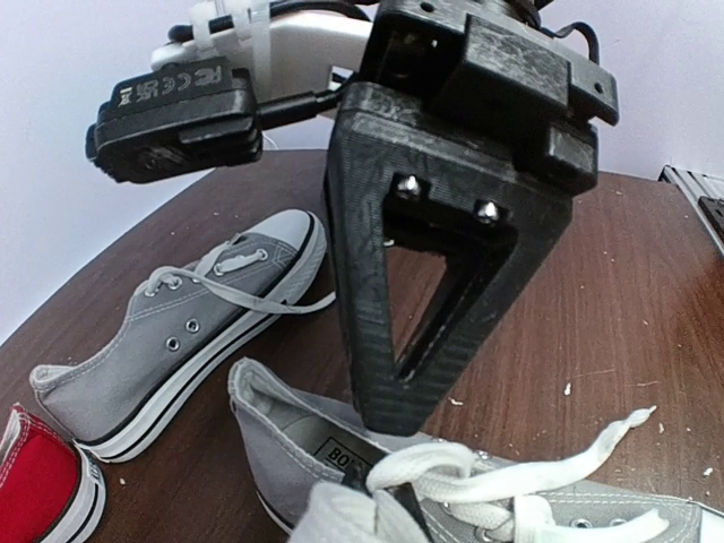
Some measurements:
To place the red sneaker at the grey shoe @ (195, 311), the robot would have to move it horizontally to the right in the image.
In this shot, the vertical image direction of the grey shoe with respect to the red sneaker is up.
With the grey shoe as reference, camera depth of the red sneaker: closer.
